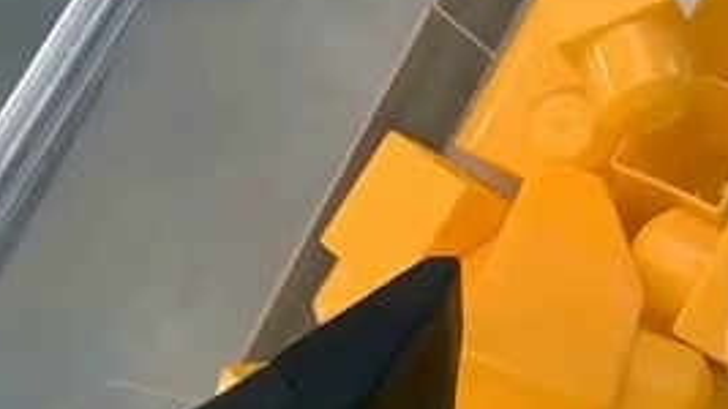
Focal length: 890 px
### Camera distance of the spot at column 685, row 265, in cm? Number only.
19.9

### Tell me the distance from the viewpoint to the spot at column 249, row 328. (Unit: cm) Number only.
27.4

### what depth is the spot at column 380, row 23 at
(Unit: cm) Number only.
27.0

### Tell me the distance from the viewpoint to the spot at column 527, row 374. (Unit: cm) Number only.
20.1

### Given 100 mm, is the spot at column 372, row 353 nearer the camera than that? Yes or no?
Yes

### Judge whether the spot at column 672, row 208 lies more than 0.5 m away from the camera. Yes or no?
No

